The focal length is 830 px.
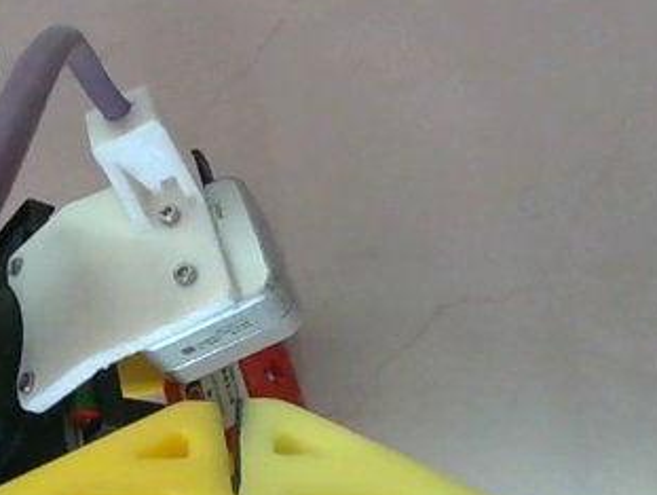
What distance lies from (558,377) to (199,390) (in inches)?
4.81

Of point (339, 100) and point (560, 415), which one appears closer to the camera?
point (560, 415)

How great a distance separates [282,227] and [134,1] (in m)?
0.211

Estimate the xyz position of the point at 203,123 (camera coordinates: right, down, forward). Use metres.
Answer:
(-0.059, -0.058, 0.386)

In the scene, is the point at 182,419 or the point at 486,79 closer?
the point at 182,419

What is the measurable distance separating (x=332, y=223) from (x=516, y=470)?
0.111m

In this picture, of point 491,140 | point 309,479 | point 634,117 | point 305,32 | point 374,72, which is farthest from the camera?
point 305,32

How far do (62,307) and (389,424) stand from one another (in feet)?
0.372

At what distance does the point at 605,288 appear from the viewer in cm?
24.7

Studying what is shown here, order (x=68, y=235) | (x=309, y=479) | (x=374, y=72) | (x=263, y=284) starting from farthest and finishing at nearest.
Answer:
1. (x=374, y=72)
2. (x=68, y=235)
3. (x=263, y=284)
4. (x=309, y=479)

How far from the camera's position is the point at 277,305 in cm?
21.5

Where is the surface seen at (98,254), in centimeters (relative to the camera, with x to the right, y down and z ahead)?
(-6.2, 0.2, 22.1)

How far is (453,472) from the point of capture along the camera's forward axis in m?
0.258

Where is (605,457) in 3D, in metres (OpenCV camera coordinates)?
(0.071, 0.054, 0.234)

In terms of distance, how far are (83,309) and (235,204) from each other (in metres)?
0.049

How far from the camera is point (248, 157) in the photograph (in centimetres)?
35.8

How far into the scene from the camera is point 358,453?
0.268 feet

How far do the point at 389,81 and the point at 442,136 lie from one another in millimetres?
38

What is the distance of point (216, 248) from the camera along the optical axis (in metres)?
0.209

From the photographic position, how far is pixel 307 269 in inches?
12.49

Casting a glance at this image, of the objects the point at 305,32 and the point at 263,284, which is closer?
the point at 263,284

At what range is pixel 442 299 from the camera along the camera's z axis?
0.278 meters

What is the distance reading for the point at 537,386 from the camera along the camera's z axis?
25.1cm
